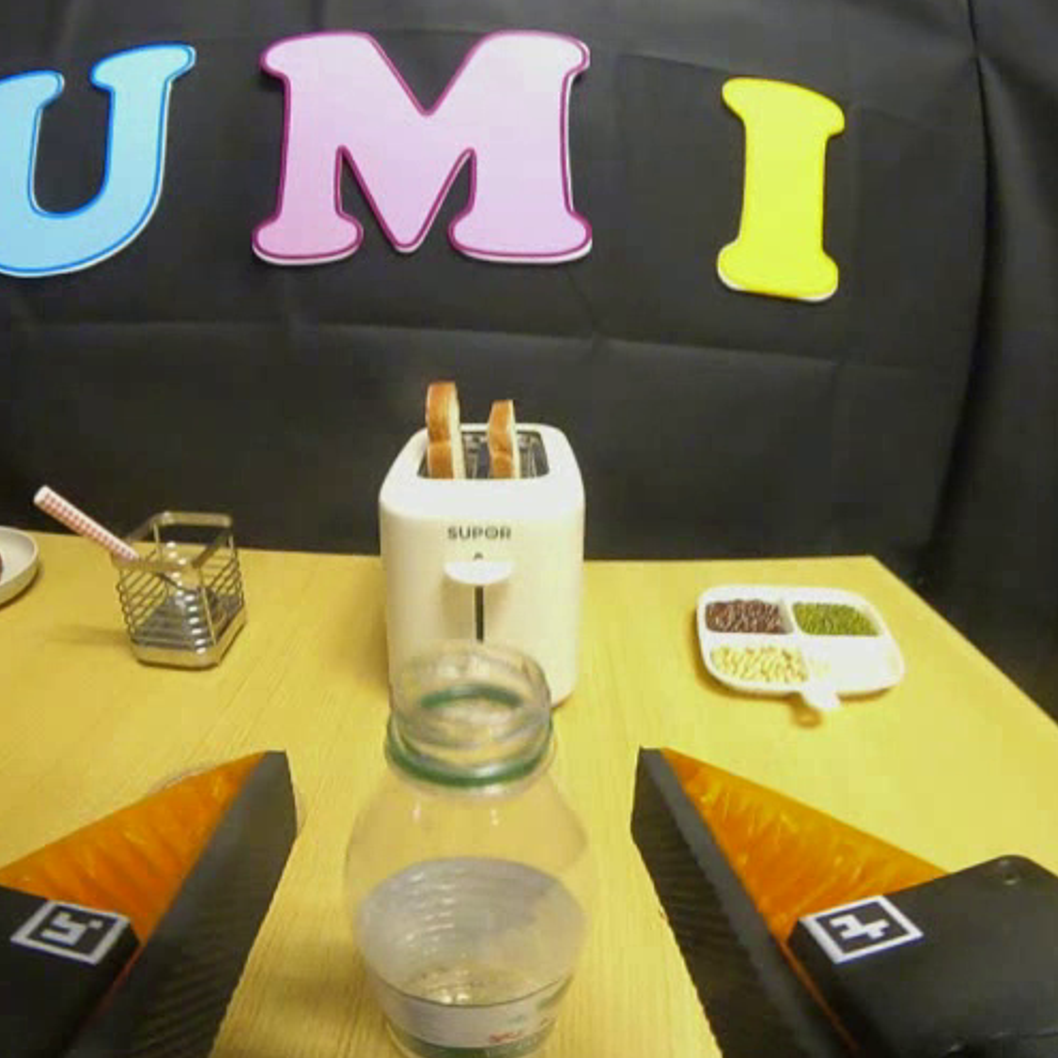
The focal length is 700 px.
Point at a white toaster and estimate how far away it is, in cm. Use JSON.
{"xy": [479, 533], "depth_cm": 37.4}
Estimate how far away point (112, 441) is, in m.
0.71
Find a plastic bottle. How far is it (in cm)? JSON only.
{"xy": [469, 843], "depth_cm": 12.6}
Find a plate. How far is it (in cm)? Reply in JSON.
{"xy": [821, 667], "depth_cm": 42.3}
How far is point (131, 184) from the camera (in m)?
0.63
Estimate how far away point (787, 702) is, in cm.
41.1
